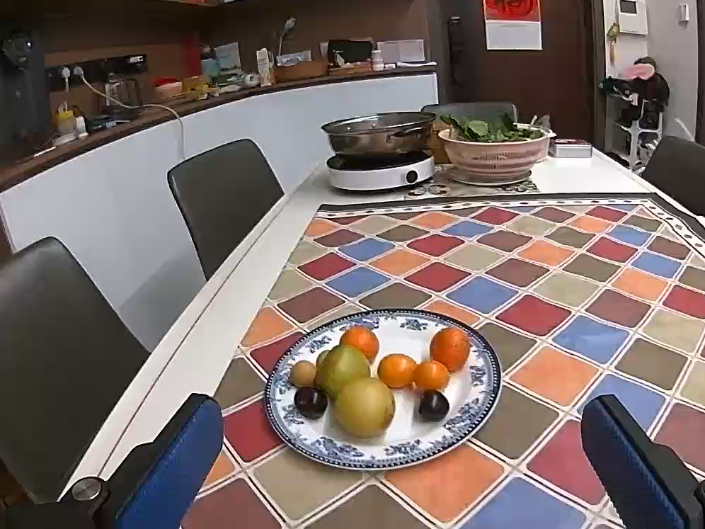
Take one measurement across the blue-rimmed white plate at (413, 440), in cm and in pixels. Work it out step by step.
Real size ~ 21.5 cm
Edges: (265, 404), (500, 374)
Apparent size = sqrt((500 - 265)**2 + (404 - 374)**2) = 237 px
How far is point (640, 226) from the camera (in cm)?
67.9
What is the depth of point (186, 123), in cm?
132.0
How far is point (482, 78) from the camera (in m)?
2.306
